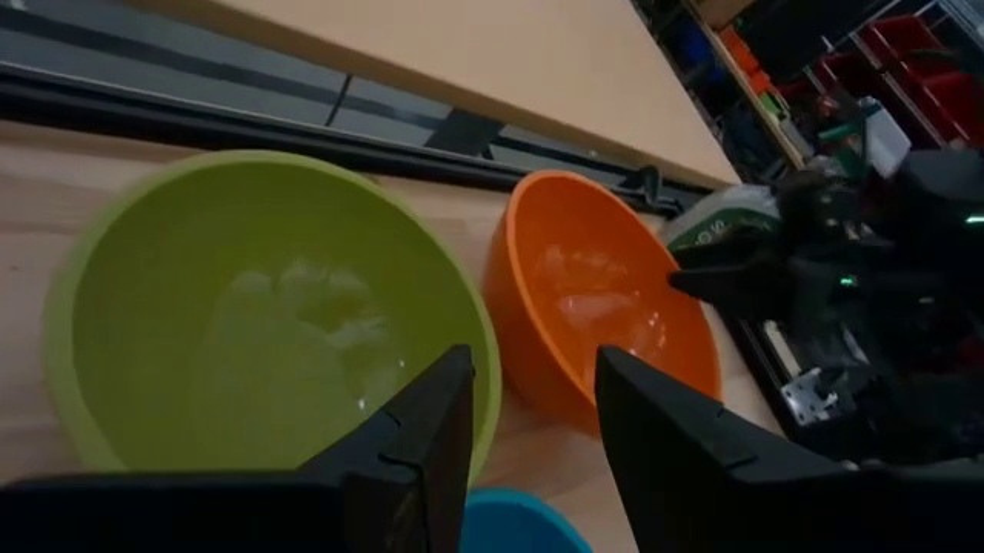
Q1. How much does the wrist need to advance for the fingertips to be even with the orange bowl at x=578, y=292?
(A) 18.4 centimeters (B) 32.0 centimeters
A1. B

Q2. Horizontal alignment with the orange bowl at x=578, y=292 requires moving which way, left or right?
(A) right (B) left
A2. A

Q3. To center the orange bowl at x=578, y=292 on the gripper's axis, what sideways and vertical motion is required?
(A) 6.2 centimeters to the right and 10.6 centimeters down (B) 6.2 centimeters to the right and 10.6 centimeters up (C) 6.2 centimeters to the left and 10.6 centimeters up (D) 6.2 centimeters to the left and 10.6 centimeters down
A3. A

